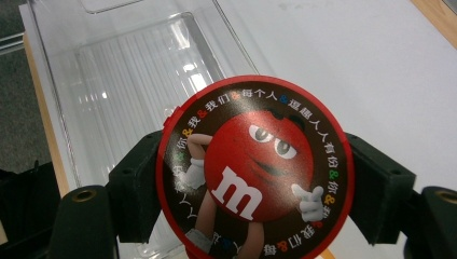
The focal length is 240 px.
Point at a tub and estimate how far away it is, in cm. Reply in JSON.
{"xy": [253, 173], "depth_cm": 6.6}
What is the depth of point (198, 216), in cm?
6.6
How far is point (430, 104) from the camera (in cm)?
28.1
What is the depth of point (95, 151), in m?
0.238
